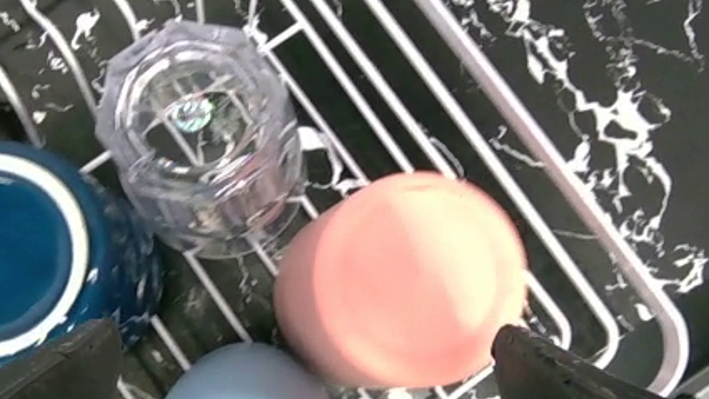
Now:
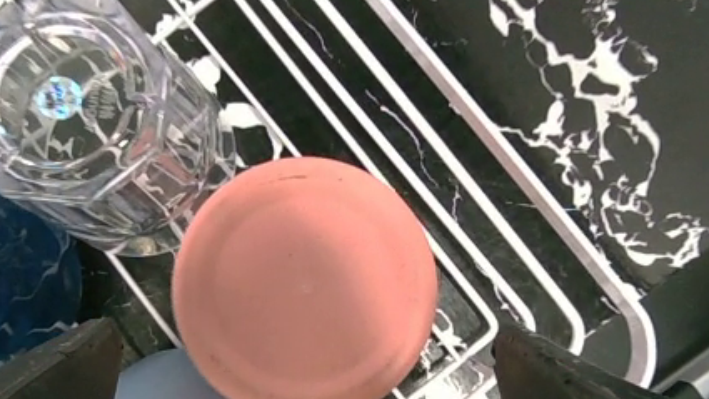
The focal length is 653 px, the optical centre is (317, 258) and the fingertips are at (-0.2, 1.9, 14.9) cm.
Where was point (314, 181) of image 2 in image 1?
[432, 191]
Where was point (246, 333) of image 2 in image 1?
[373, 312]
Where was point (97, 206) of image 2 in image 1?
[211, 208]
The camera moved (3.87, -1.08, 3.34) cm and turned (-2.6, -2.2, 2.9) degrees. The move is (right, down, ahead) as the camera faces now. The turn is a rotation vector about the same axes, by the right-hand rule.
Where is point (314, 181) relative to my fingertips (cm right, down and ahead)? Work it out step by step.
Match in image 1: (432, 191)
Lens distortion: small
With the camera's turn undone = (432, 191) rotated by (2.6, 2.2, -2.9) degrees = (454, 154)
Disparity in x = 454 - 314 = 140 px
Pixels from centre = 454 - 317 = 137 px
Depth = (focal length · move right - pixels from centre · move ahead) / disparity = (653 · 3.87 - 137 · 3.34) / 140 = (2527.11 - 457.58) / 140 = 2069.53 / 140 = 14.8 cm
Right of the camera = (x - centre x) · depth / focal length = (314 - 317) · 14.8 / 653 = -0.1 cm
Down from the camera = (y - centre y) · depth / focal length = (181 - 258) · 14.8 / 653 = -1.7 cm
From the fingertips = (right, down, depth) - fingertips = (-0.1, -1.7, 14.8) - (-0.2, 1.9, 14.9) = (0.1, -3.6, -0.1) cm
If I closed now, would that point be between the fingertips? no
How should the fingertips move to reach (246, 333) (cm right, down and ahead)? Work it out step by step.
Match in image 1: (373, 312)
Lens distortion: small
With the camera's turn undone = (373, 312) rotated by (2.6, 2.2, -2.9) degrees = (400, 279)
Disparity in x = 400 - 246 = 154 px
Pixels from centre = 400 - 317 = 83 px
Depth = (focal length · move right - pixels from centre · move ahead) / disparity = (653 · 3.87 - 83 · 3.34) / 154 = (2527.11 - 277.22) / 154 = 2249.89 / 154 = 14.6 cm
Right of the camera = (x - centre x) · depth / focal length = (246 - 317) · 14.6 / 653 = -1.6 cm
Down from the camera = (y - centre y) · depth / focal length = (333 - 258) · 14.6 / 653 = 1.7 cm
From the fingertips = (right, down, depth) - fingertips = (-1.6, 1.7, 14.6) - (-0.2, 1.9, 14.9) = (-1.4, -0.2, -0.3) cm
If I closed now, would that point be between the fingertips? yes
